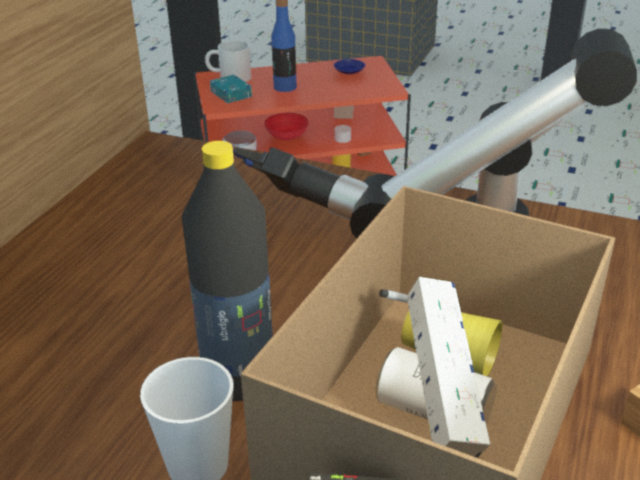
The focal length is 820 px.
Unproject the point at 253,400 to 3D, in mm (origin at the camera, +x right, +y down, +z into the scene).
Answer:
(-62, 150, 766)

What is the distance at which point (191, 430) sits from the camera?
2.592 ft

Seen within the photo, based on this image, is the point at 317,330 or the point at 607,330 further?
the point at 607,330

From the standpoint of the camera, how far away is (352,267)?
93.1cm

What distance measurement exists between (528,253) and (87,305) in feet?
1.919

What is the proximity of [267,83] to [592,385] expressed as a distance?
1369mm

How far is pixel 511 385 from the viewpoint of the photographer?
971 millimetres

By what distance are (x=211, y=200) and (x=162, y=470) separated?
0.297 meters

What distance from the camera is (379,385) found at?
2.991 feet

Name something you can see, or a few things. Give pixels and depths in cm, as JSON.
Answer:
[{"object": "cup", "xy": [190, 400], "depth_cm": 87.7}, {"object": "box", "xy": [446, 368], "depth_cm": 86.5}]

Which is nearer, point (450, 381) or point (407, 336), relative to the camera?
point (450, 381)

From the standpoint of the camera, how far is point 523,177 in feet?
10.120

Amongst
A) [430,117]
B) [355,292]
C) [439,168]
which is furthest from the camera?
[430,117]

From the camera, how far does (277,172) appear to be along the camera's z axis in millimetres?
1195

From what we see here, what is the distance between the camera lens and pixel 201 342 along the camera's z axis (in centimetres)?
93.0

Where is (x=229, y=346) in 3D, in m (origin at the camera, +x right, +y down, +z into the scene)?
(-0.101, 0.118, 0.911)

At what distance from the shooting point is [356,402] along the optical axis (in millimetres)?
951

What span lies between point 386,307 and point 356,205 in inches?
6.42
